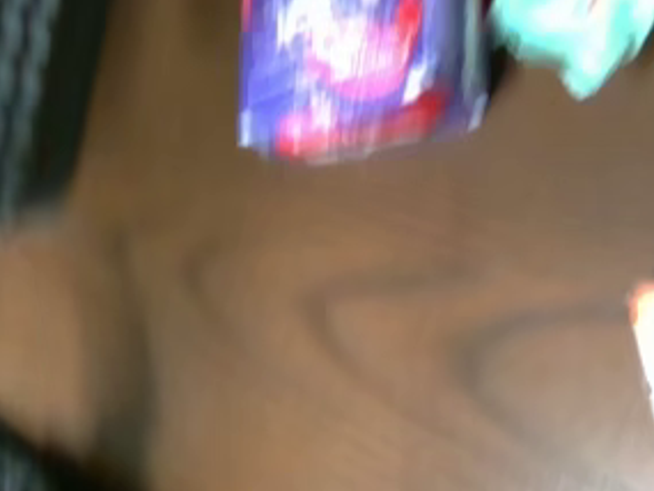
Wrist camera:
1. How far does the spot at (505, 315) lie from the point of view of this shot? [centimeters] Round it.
33 centimeters
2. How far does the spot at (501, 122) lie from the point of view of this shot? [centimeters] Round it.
34 centimeters
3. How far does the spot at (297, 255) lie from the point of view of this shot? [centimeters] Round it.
42 centimeters
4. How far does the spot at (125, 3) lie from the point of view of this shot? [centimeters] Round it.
57 centimeters
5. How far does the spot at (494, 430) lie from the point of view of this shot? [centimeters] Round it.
32 centimeters
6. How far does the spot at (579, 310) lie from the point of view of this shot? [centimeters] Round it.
31 centimeters
